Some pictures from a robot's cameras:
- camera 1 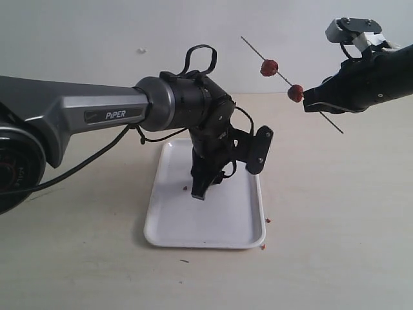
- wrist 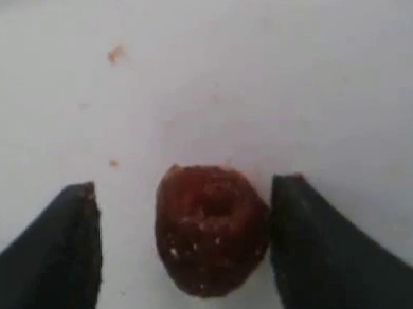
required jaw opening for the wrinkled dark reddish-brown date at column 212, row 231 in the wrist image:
2.6 cm
